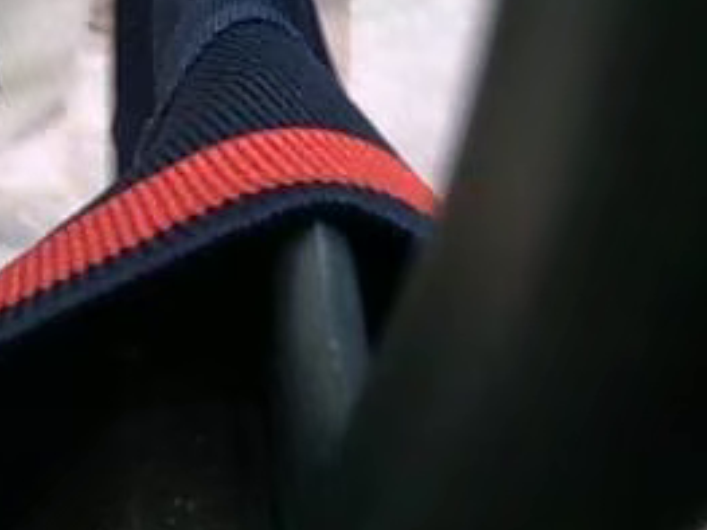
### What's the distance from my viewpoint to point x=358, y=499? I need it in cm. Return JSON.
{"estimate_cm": 7.3}

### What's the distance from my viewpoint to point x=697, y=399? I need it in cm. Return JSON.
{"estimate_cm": 7.0}

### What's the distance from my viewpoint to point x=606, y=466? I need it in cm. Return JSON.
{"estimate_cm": 7.2}

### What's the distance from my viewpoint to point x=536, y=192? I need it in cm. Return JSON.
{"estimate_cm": 6.8}

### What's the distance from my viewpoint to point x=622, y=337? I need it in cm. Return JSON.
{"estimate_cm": 7.0}

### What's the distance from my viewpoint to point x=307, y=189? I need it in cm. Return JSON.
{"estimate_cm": 7.7}

